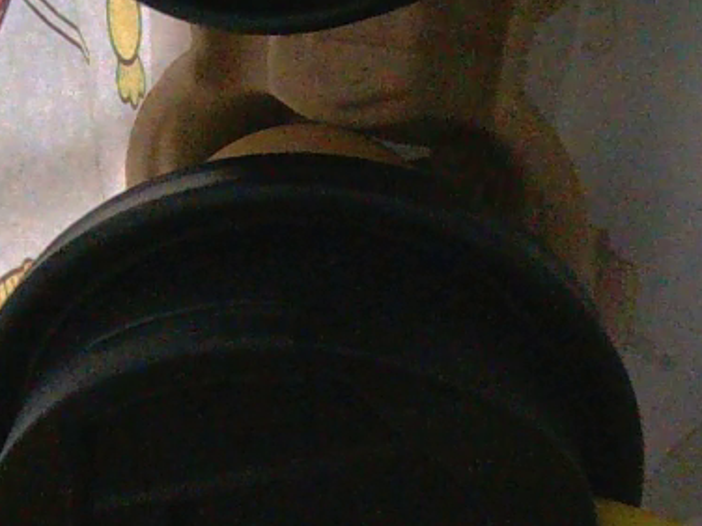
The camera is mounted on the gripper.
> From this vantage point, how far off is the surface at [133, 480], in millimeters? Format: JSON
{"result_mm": 72}
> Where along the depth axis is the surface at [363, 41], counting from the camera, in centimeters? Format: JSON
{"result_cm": 11.0}
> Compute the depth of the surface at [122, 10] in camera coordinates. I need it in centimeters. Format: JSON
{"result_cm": 18.2}
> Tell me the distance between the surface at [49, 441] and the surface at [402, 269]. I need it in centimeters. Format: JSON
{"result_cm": 4.0}
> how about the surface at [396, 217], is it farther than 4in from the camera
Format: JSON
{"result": false}
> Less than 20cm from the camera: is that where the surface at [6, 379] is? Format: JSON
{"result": true}
